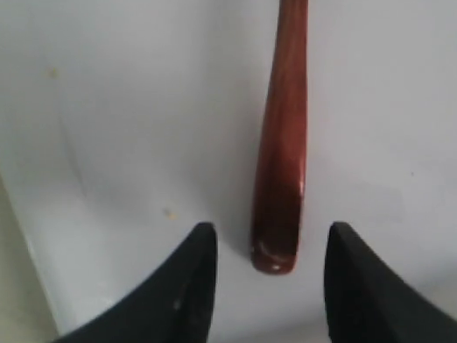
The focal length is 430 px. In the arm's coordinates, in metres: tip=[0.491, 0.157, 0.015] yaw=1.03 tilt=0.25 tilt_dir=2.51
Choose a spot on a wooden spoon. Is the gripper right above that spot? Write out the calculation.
Wooden spoon: at (285, 148)
Going straight down, the gripper lands at: (272, 246)
Error right in the picture ≈ 0.003 m
Error up in the picture ≈ 0.030 m
Picture right, in the arm's axes = (cos(yaw), sin(yaw)) = (cos(1.03), sin(1.03)) = (0.515, 0.857)
Picture up, in the arm's axes = (-sin(yaw), cos(yaw)) = (-0.857, 0.515)
Move = error right * picture right + error up * picture up = 0.003 * (0.515, 0.857) + 0.030 * (-0.857, 0.515) = (-0.024, 0.018) m
Target = tip + move = (0.491, 0.157) + (-0.024, 0.018) = (0.467, 0.175) m
Distance to move = sqrt((-0.024)^2 + 0.018^2) = 0.030 m
Lined up (within 0.02 m)? 0.030 >= 0.02, so no
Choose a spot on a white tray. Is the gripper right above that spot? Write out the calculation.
White tray: at (435, 78)
Going straight down, the gripper lands at: (272, 246)
Error right in the picture ≈ 0.051 m
Error up in the picture ≈ 0.051 m
Picture right, in the arm's axes = (cos(yaw), sin(yaw)) = (cos(1.03), sin(1.03)) = (0.515, 0.857)
Picture up, in the arm's axes = (-sin(yaw), cos(yaw)) = (-0.857, 0.515)
Move = error right * picture right + error up * picture up = 0.051 * (0.515, 0.857) + 0.051 * (-0.857, 0.515) = (-0.017, 0.070) m
Target = tip + move = (0.491, 0.157) + (-0.017, 0.070) = (0.474, 0.227) m
Distance to move = sqrt((-0.017)^2 + 0.070^2) = 0.072 m
Lined up (within 0.02 m)? 0.072 >= 0.02, so no
